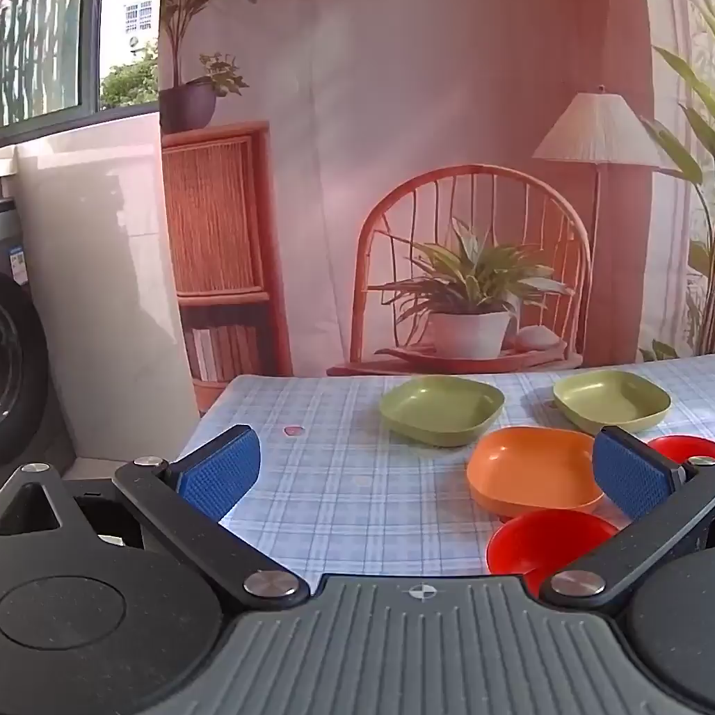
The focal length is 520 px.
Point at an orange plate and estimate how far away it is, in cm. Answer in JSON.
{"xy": [520, 469], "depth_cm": 55.3}
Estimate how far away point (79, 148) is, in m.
1.131
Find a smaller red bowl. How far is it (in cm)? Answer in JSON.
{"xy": [535, 544], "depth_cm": 40.7}
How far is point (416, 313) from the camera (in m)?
0.904
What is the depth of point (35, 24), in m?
1.199
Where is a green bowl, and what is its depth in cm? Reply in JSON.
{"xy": [435, 409], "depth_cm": 69.5}
